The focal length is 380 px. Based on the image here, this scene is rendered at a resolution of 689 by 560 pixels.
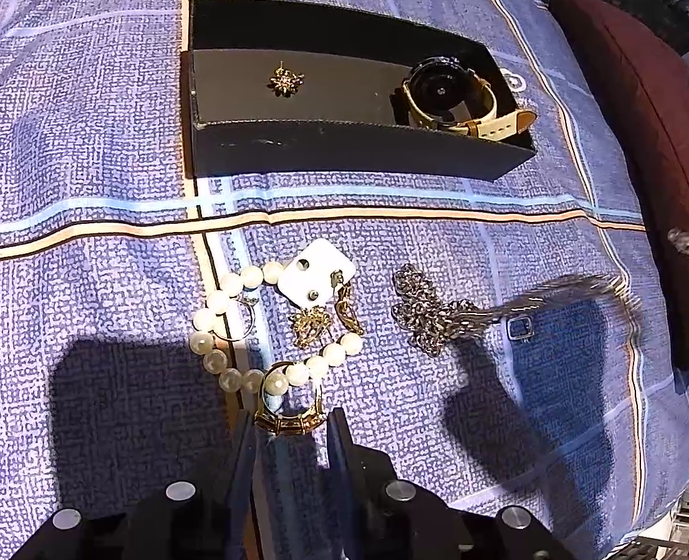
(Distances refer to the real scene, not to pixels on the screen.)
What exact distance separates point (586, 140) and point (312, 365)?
1.149ft

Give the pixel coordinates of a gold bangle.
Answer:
(288, 421)

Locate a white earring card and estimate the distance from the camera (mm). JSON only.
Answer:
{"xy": [316, 275], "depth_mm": 174}

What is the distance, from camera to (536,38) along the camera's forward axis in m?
0.342

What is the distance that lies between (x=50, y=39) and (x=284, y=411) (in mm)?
275

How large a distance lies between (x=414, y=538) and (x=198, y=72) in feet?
0.782

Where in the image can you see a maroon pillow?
(656, 150)

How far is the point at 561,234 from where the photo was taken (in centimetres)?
25.8

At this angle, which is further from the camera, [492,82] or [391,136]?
[492,82]

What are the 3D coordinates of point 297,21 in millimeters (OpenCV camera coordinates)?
(-22, -158, 194)

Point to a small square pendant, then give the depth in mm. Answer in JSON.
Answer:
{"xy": [519, 328], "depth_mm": 221}

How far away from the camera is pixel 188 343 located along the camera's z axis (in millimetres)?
152

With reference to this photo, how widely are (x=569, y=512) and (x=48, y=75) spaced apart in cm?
44.2

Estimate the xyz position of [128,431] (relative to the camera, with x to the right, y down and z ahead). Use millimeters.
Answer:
(-88, 61, 130)

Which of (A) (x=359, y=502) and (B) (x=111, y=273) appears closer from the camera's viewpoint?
(A) (x=359, y=502)

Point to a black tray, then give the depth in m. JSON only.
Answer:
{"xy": [356, 150], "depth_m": 0.189}

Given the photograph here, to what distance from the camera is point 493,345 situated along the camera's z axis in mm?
210

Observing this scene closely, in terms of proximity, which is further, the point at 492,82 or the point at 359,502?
the point at 492,82

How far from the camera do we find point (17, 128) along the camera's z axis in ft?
0.467

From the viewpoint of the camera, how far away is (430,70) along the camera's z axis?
0.215 m

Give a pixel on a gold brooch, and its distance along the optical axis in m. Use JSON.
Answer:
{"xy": [286, 82], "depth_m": 0.206}

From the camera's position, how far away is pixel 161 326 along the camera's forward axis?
5.90 inches

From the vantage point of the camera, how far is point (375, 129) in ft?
0.565
